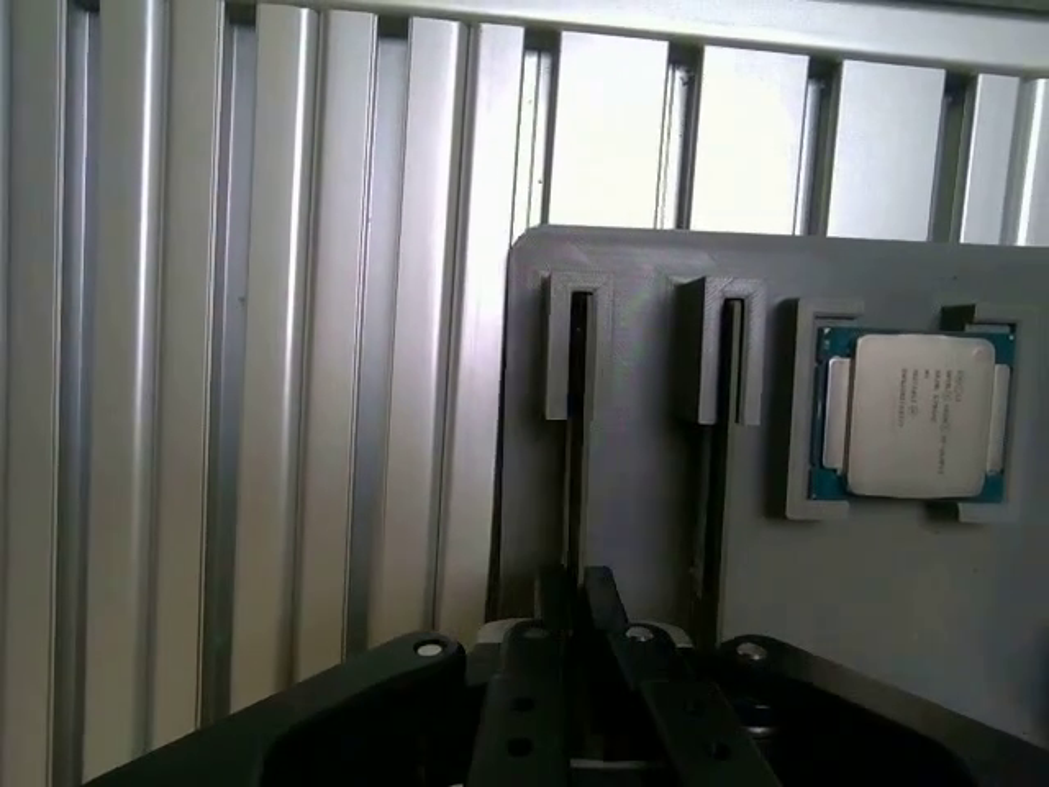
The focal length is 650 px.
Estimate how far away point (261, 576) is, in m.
0.181
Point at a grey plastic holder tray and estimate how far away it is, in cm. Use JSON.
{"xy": [926, 597], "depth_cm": 18.1}
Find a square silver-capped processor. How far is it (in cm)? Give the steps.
Pixel: (923, 386)
Opposite edges: (915, 497), (925, 335)
Size in the image = sqrt((925 - 915)^2 + (497 - 335)^2) = 162 px
Real size: about 4.1 cm
Distance = focal length * real size / size in the image = 650 * 4.1 / 162 = 16.5 cm
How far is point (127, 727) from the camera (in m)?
0.180
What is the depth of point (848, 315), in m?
0.163
